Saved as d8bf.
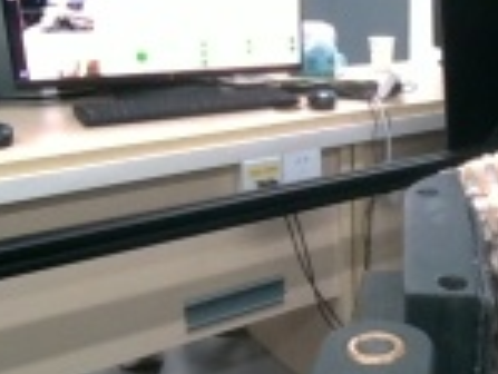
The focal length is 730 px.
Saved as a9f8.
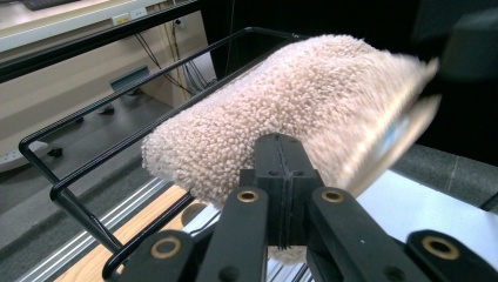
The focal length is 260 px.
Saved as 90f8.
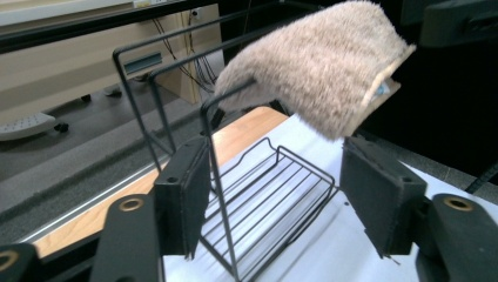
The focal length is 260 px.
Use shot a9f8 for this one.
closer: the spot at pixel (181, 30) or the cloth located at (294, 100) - the cloth located at (294, 100)
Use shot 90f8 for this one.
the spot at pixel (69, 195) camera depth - 1.15 m
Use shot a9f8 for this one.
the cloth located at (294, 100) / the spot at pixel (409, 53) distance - 1.10 m
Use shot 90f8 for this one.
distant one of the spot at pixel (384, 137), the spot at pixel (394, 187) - the spot at pixel (384, 137)
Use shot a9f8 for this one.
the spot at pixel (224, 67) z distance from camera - 1.40 m
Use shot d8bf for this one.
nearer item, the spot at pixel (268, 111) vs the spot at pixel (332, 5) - the spot at pixel (268, 111)
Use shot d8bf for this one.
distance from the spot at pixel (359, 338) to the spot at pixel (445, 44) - 1.26 m
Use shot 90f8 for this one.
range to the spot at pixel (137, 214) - 0.06 m
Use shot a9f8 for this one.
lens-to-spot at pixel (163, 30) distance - 1.30 m
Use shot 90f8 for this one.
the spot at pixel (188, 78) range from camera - 1.59 m
